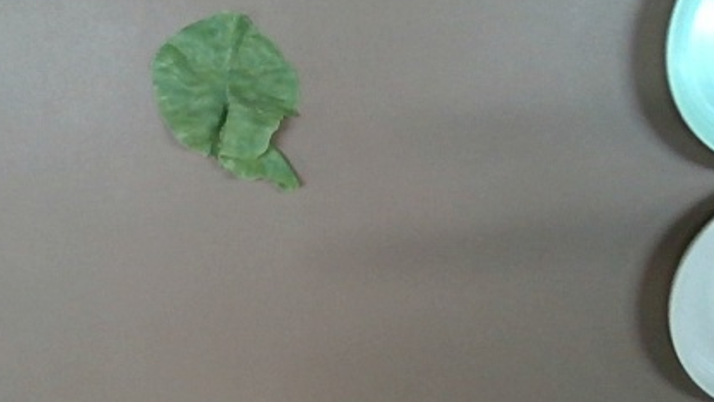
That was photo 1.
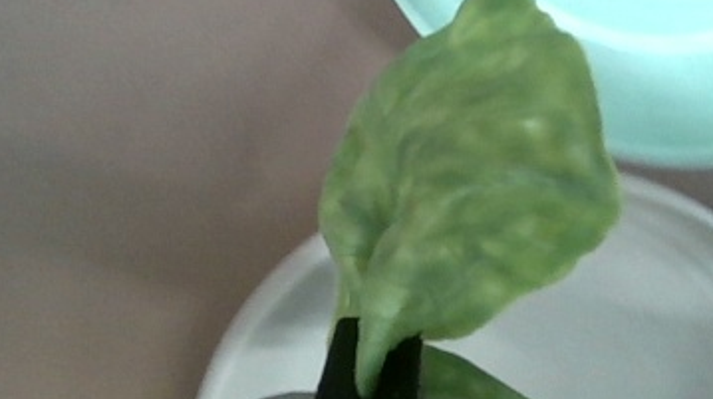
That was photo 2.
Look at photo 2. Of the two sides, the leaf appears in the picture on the right.
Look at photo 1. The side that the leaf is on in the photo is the left.
